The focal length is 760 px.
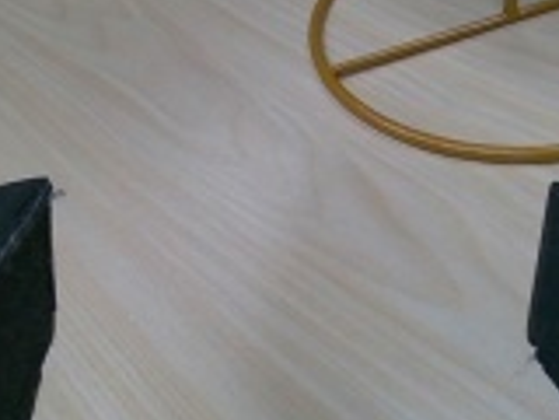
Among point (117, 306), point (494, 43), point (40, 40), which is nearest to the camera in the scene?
point (117, 306)

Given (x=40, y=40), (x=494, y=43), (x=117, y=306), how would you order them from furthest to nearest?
(x=40, y=40), (x=494, y=43), (x=117, y=306)

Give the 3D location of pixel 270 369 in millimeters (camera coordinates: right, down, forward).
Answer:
(-3, 45, 220)

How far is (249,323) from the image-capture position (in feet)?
0.757

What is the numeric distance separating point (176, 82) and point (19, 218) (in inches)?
9.09

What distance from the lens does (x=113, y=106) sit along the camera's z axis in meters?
0.306

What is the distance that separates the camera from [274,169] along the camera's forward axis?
0.889 feet

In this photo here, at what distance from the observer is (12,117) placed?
1.021 feet

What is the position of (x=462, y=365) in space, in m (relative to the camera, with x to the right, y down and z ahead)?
(0.049, 0.042, 0.214)

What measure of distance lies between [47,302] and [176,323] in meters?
0.141

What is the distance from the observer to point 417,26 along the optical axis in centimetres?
31.2

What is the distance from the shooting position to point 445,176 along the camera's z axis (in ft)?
0.848

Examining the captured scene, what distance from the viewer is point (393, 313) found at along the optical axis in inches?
8.94

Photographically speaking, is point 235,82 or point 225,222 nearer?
point 225,222

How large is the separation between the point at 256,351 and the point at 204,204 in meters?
0.062

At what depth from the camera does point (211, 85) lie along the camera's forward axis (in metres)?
0.306

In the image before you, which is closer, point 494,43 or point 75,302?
point 75,302

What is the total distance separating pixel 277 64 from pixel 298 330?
12.5cm

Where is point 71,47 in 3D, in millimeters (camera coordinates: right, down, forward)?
(-96, -75, 338)

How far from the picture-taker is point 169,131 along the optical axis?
0.291 m

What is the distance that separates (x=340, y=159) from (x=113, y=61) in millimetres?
120
